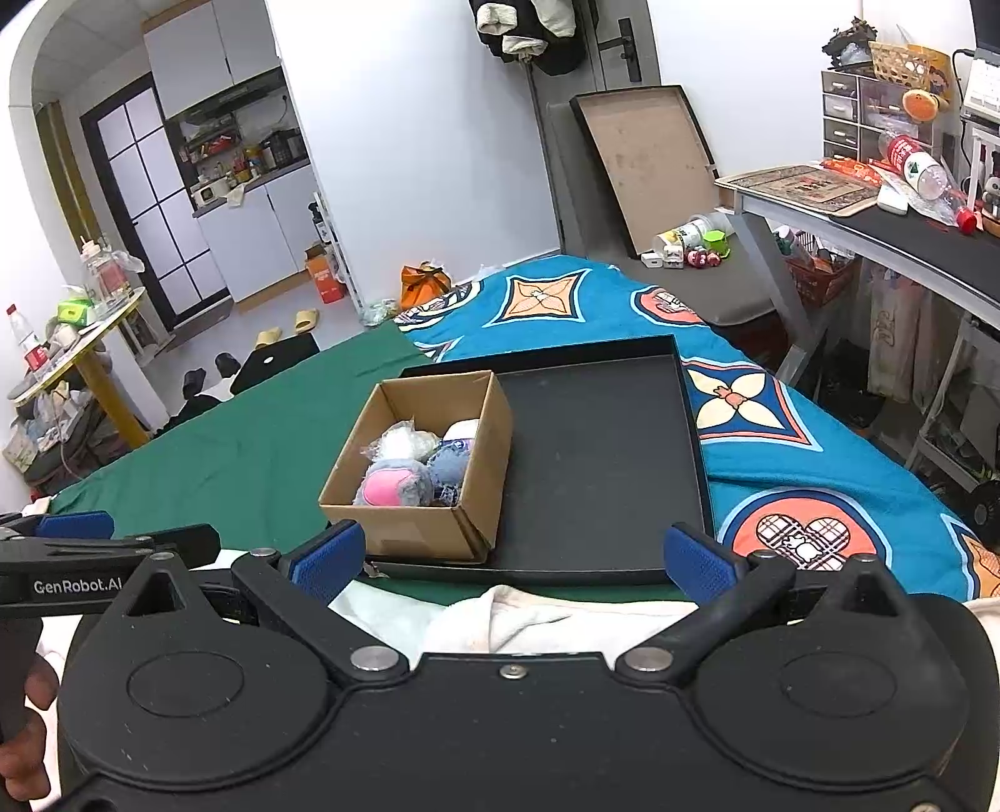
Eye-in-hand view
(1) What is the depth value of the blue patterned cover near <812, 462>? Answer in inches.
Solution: Approximately 17.8 inches.
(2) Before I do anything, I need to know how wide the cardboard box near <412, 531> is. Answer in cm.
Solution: Approximately 18.5 centimeters.
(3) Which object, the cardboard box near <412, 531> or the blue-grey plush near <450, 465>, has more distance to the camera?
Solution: The blue-grey plush.
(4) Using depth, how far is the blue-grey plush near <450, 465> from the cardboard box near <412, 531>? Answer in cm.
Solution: Approximately 9.6 centimeters.
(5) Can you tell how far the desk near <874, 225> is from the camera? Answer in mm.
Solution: Approximately 383 millimeters.
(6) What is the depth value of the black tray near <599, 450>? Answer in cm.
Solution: Approximately 55.0 centimeters.
